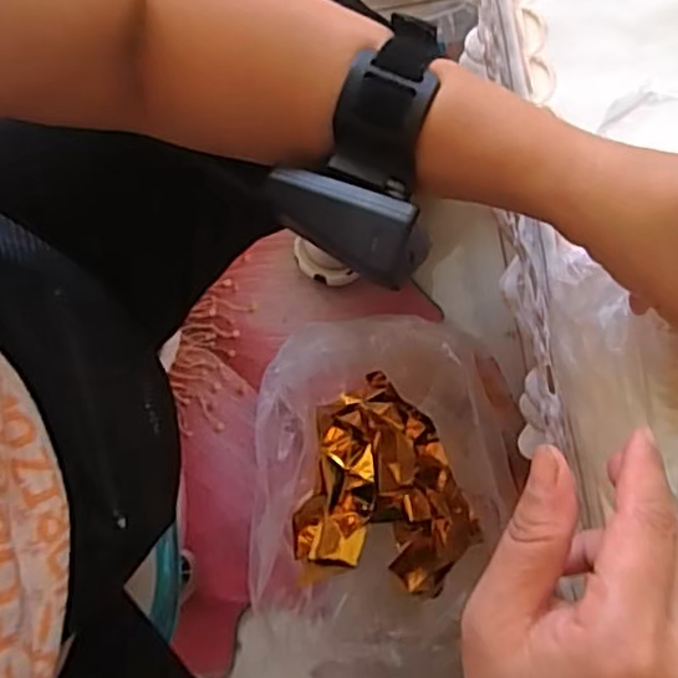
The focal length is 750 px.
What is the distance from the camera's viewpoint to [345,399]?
734 millimetres

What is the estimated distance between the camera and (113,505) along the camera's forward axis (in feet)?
1.27

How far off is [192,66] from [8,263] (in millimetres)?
140

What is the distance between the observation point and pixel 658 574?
0.22 metres

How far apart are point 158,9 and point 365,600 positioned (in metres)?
0.51

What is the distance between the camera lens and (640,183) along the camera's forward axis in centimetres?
26.7

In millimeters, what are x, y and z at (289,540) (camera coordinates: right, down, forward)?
(-38, 172, 692)

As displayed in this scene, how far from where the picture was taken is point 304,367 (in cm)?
62.3

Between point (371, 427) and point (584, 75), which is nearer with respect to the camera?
point (584, 75)

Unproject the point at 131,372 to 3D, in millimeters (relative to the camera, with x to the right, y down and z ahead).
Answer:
(-106, 16, 425)

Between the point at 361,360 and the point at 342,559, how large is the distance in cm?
17.8

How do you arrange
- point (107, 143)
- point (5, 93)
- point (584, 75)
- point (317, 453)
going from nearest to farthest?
point (5, 93) < point (584, 75) < point (107, 143) < point (317, 453)

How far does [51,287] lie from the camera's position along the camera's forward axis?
0.40 m

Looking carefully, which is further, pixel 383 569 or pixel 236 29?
pixel 383 569

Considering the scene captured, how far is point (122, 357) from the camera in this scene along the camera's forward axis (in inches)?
16.69

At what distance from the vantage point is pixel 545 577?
238 millimetres

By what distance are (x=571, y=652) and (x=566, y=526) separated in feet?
0.12

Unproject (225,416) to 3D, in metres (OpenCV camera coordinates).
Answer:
(-0.109, 0.076, 0.810)

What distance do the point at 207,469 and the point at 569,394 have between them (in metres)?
0.54

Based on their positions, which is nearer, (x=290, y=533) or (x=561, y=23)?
(x=561, y=23)

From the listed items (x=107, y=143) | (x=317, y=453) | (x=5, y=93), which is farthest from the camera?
(x=317, y=453)

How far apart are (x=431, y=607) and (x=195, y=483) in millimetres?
282

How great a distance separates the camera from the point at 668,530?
0.754 feet
